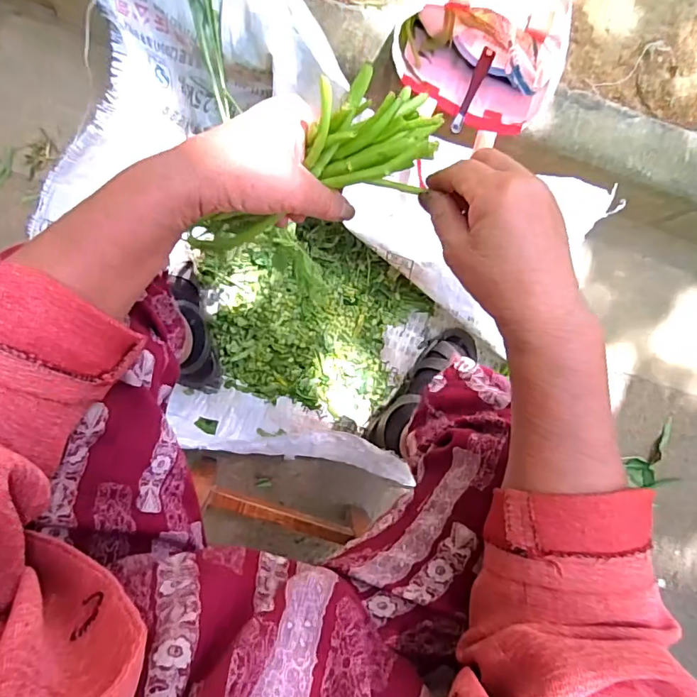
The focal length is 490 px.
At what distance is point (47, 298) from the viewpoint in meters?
0.254

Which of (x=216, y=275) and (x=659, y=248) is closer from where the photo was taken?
(x=216, y=275)

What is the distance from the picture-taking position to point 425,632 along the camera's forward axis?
351 mm

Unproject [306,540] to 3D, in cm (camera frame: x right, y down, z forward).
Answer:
(-6.5, 29.9, 76.8)

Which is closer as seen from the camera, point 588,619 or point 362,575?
point 588,619

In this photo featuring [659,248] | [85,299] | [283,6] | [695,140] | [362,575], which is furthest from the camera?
[659,248]

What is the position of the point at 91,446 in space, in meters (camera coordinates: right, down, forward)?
(-0.176, 0.067, 0.339)

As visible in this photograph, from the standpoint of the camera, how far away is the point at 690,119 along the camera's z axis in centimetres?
80.0

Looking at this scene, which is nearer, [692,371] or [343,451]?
[343,451]

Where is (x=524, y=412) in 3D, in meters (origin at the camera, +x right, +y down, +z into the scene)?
(0.105, 0.038, 0.293)

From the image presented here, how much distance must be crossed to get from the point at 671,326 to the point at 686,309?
46 millimetres

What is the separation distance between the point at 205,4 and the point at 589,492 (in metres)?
0.711

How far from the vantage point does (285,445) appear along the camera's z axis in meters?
0.688

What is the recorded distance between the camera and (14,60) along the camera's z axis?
733 millimetres

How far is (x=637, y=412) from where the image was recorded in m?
0.850

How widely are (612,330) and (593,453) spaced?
651 millimetres

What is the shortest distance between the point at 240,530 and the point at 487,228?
64.5 cm

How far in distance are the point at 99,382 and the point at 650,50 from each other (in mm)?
929

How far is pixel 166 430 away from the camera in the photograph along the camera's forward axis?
0.377 meters

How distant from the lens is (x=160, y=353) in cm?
39.6

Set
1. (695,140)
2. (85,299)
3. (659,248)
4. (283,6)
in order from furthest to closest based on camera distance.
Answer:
(659,248) > (695,140) > (283,6) > (85,299)

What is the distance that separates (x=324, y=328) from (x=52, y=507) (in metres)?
0.492

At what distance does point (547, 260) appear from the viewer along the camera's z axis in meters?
0.278
